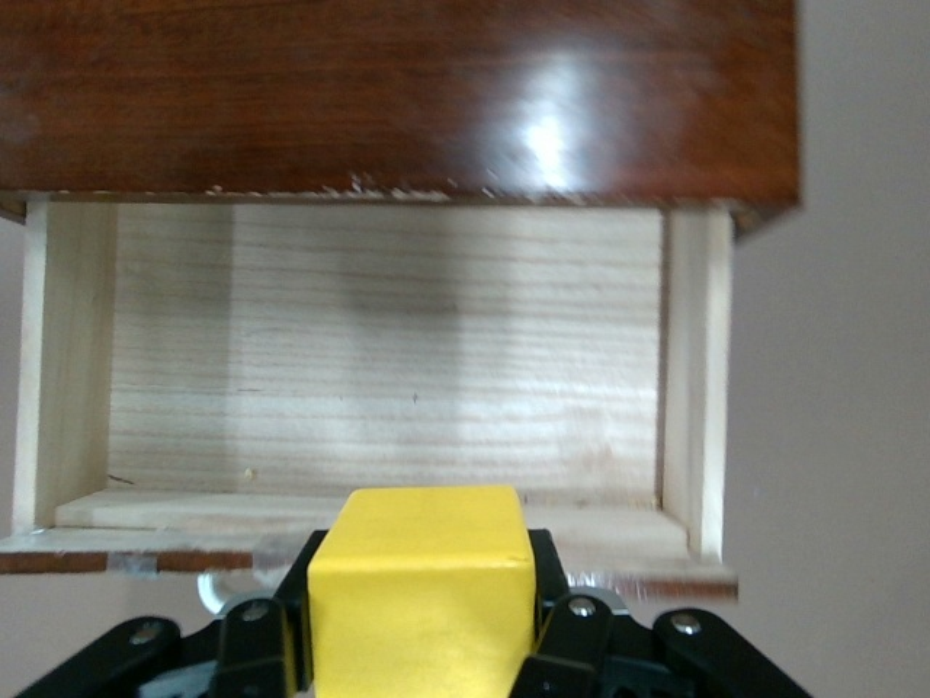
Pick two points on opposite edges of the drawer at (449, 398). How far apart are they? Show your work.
True size ~ 31.9 cm
Endpoints: (19, 395), (725, 401)
Size in the image = sqrt((725 - 19)**2 + (401 - 395)**2) = 706 px
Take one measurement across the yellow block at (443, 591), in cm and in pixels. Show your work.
True size ~ 4.8 cm
Endpoints: (310, 591), (534, 591)
Size in the image = 534 - 310 = 224 px
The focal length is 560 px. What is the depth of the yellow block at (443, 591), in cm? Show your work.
Distance from the camera = focal length * true size / size in the image = 560 * 4.8 / 224 = 12.0 cm
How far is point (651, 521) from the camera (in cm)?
28.3
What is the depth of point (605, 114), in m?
0.219
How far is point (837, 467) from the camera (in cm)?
40.8
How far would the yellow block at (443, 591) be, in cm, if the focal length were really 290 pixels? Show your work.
Distance from the camera = focal length * true size / size in the image = 290 * 4.8 / 224 = 6.2 cm
